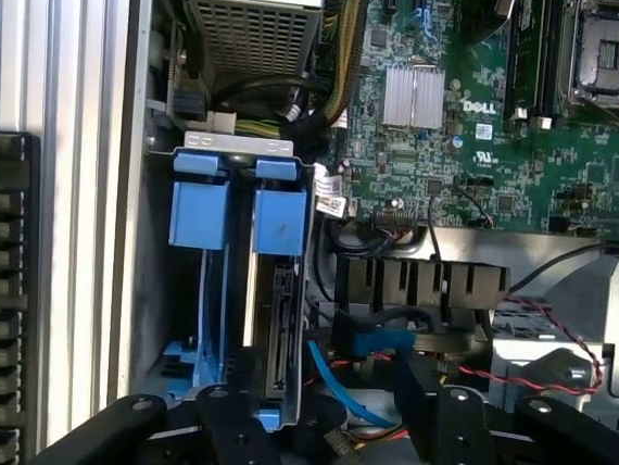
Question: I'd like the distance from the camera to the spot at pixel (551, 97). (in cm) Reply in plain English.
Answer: The depth is 32.7 centimeters.

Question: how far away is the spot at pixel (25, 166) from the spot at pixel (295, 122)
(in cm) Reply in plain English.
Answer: Just about 19.9 centimeters.

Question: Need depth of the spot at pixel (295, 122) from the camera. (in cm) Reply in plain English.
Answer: Estimated at 24.8 centimeters.

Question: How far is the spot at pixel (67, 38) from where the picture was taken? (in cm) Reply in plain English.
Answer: Approximately 31.4 centimeters.

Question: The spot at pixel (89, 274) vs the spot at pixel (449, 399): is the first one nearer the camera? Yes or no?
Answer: No

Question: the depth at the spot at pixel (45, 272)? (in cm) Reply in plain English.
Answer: The depth is 32.0 centimeters.

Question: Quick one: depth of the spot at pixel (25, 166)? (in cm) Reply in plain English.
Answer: 29.3 centimeters or so.

